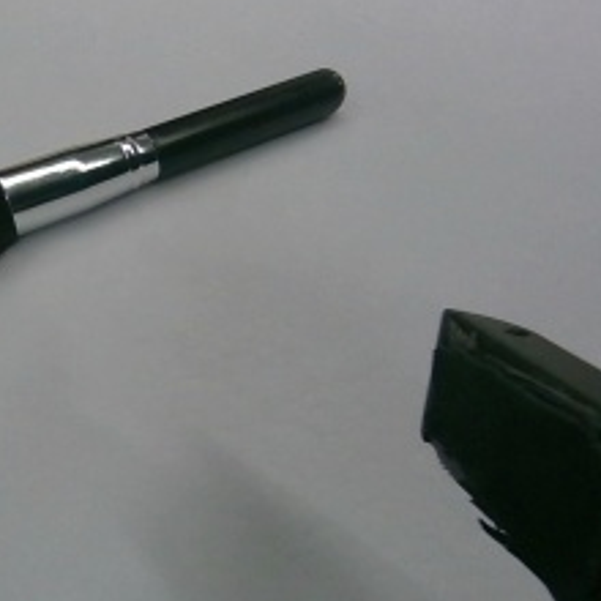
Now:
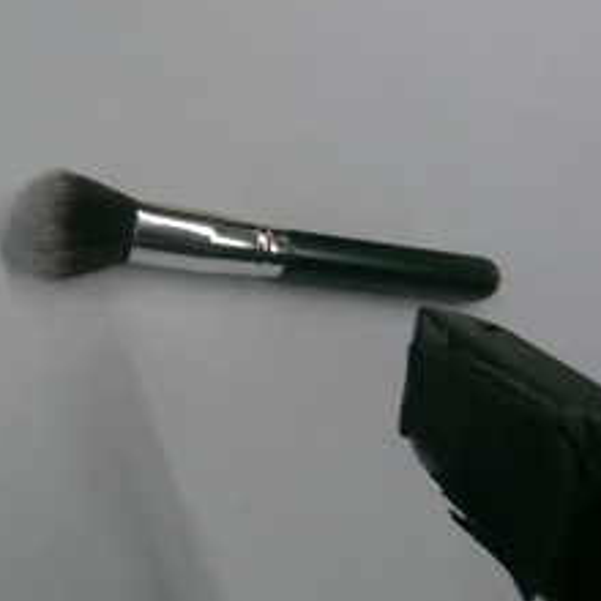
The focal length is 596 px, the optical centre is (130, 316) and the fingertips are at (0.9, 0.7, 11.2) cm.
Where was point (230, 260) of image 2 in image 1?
[108, 179]
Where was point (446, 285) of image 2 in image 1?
[301, 106]
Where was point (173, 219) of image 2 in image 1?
[35, 170]
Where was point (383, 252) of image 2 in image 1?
[232, 106]
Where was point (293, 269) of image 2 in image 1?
[168, 159]
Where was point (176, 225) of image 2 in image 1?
[40, 174]
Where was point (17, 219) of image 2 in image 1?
out of view
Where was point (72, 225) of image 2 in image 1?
out of view
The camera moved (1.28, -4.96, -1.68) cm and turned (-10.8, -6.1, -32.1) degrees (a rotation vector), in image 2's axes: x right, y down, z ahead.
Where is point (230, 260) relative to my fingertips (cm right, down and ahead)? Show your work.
In image 1: (108, 179)
Lens distortion: small
Without the rotation = (108, 179) rotated by (10.8, 6.1, 32.1) degrees = (283, 86)
Disparity in y = 86 − 260 = -174 px
Pixels from centre = 86 − 316 = -230 px
Depth = (focal length × move down − pixels from centre × move ahead) ÷ disparity = (596 × (-4.96) − (-230) × (-1.68)) ÷ (-174) = (-2956.16 − 386.4) ÷ (-174) = -3342.56 ÷ (-174) = 19.2 cm
Right of the camera = (x − centre x) × depth ÷ focal length = (230 − 130) × 19.2 ÷ 596 = 3.2 cm
Down from the camera = (y − centre y) × depth ÷ focal length = (260 − 316) × 19.2 ÷ 596 = -1.8 cm
From the fingertips = (right, down, depth) − fingertips = (3.2, -1.8, 19.2) − (0.9, 0.7, 11.2) = (2.3, -2.5, 8.0) cm
Would the fingertips close on that exact spot? no
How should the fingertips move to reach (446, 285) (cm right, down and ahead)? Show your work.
In image 1: (301, 106)
Lens distortion: small
Without the rotation = (301, 106) rotated by (10.8, 6.1, 32.1) degrees = (515, 124)
Disparity in y = 124 − 285 = -161 px
Pixels from centre = 124 − 316 = -192 px
Depth = (focal length × move down − pixels from centre × move ahead) ÷ disparity = (596 × (-4.96) − (-192) × (-1.68)) ÷ (-161) = (-2956.16 − 322.56) ÷ (-161) = -3278.72 ÷ (-161) = 20.4 cm
Right of the camera = (x − centre x) × depth ÷ focal length = (446 − 130) × 20.4 ÷ 596 = 10.8 cm
Down from the camera = (y − centre y) × depth ÷ focal length = (285 − 316) × 20.4 ÷ 596 = -1.1 cm
From the fingertips = (right, down, depth) − fingertips = (10.8, -1.1, 20.4) − (0.9, 0.7, 11.2) = (9.9, -1.8, 9.2) cm
Would the fingertips close on that exact spot? no
